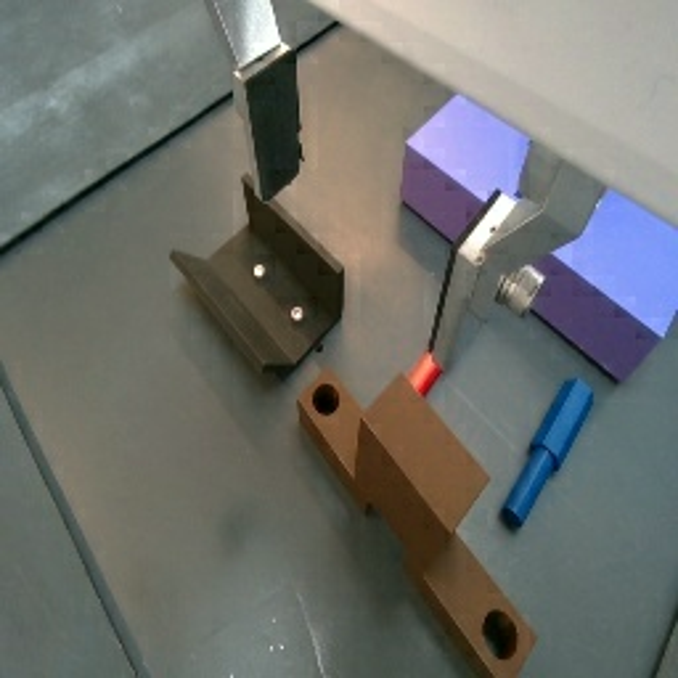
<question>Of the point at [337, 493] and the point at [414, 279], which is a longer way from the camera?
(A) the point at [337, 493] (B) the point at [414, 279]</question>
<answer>(B) the point at [414, 279]</answer>
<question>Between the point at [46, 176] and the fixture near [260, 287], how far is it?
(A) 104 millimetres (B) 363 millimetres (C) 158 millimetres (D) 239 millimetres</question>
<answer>(D) 239 millimetres</answer>
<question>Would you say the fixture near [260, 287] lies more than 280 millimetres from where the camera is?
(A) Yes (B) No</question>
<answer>(A) Yes</answer>
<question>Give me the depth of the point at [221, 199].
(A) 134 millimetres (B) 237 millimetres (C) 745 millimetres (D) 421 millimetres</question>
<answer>(D) 421 millimetres</answer>
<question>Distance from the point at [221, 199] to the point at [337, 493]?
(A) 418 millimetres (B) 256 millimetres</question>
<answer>(B) 256 millimetres</answer>
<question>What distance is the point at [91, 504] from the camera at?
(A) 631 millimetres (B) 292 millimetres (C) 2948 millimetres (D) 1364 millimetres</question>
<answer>(B) 292 millimetres</answer>
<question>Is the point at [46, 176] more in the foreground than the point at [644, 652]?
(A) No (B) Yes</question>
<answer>(A) No</answer>
